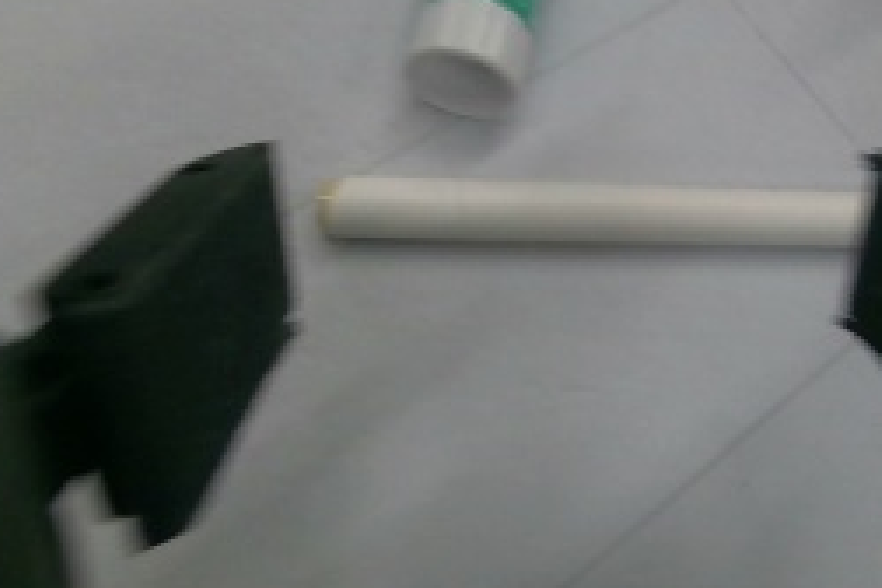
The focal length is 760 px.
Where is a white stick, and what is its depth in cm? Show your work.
Location: (376, 208)
Opposite edges: (592, 243), (593, 187)
Size in pixels = √((593 - 592)² + (243 - 187)²) = 56 px
Actual size ≈ 1.2 cm
Distance = focal length × actual size / size in pixels = 760 × 1.2 / 56 = 16.3 cm
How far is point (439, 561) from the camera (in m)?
0.141
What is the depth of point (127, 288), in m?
0.070
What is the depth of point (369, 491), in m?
0.144
